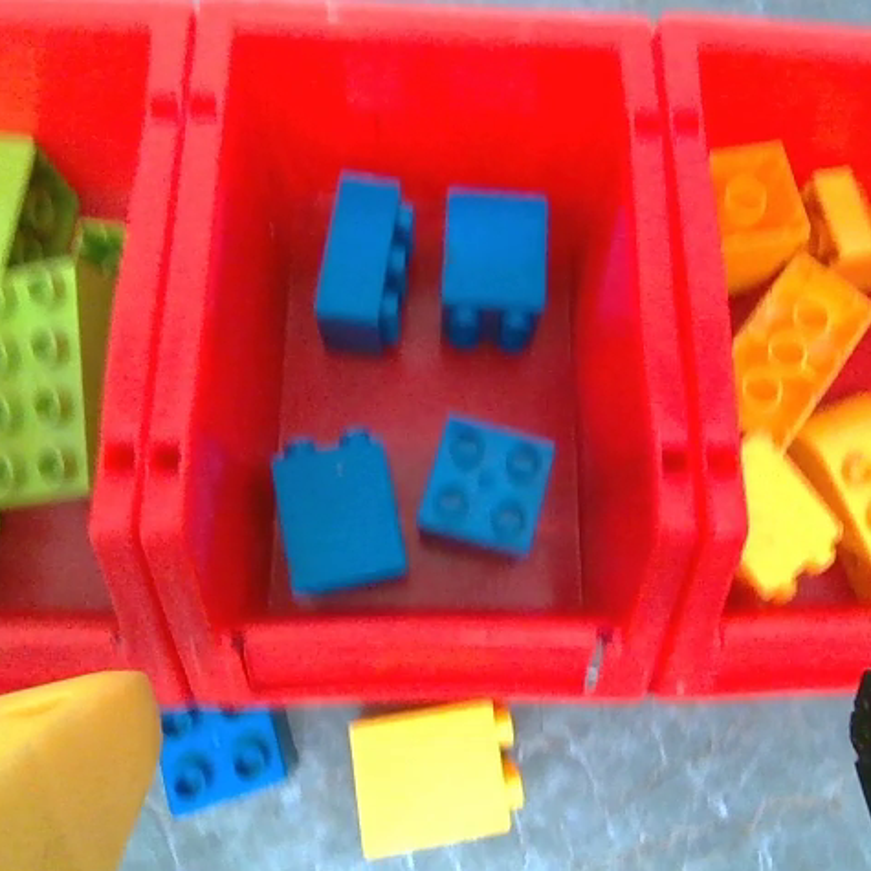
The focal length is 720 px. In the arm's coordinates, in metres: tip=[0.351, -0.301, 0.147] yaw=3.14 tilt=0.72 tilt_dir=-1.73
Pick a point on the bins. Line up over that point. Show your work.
Bins: at (441, 653)
Spot straight below the gripper: (451, 671)
Gap right in the image ≈ -0.003 m
Gap up in the image ≈ 0.005 m
Image right, in the arm's axes = (cos(yaw), sin(yaw)) = (cos(3.14), sin(3.14)) = (-1.000, 0.002)
Image up, in the arm's axes = (-sin(yaw), cos(yaw)) = (-0.002, -1.000)
Move = gap right × image right + gap up × image up = -0.003 × (-1.000, 0.002) + 0.005 × (-0.002, -1.000) = (0.003, -0.005) m
Goal = tip + move = (0.351, -0.301) + (0.003, -0.005) = (0.354, -0.306) m
Length of the move = √(0.003² + (-0.005)²) = 0.006 m
Lined up before the move (within 0.02 m)? 0.006 < 0.02, so yes
